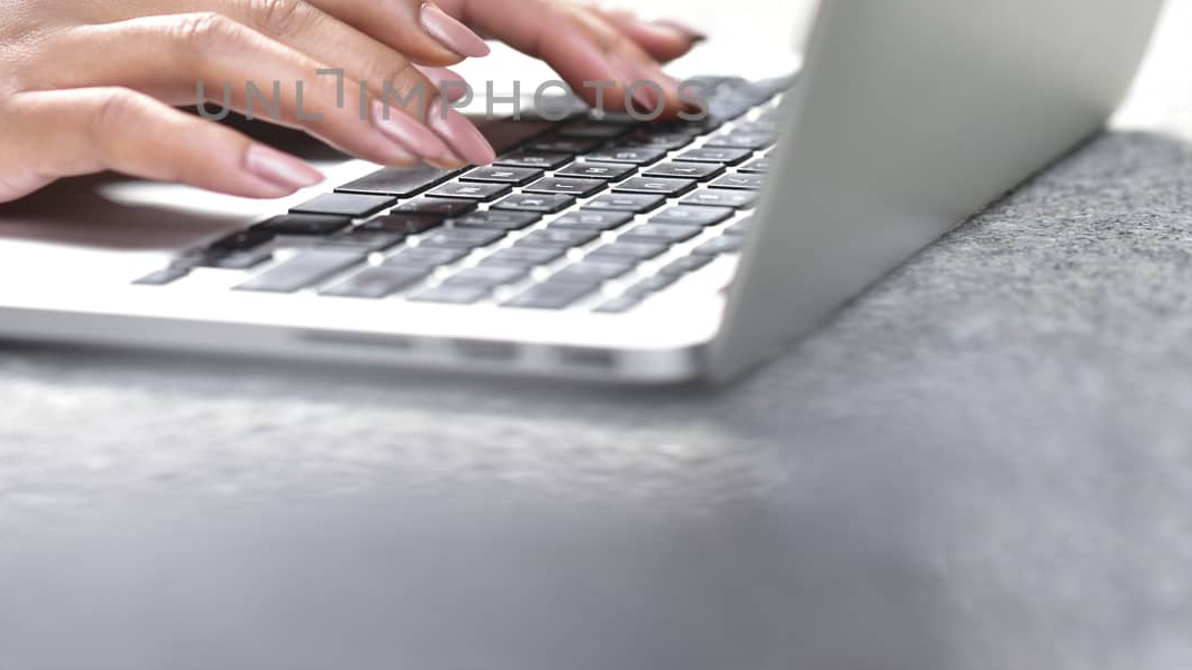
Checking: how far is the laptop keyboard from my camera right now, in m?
About 0.623 m.
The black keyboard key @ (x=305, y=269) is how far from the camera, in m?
About 0.571 m.
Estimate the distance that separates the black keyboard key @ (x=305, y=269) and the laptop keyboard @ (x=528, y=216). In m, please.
About 0.071 m.
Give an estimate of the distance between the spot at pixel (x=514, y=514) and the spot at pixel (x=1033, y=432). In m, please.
About 0.102 m.
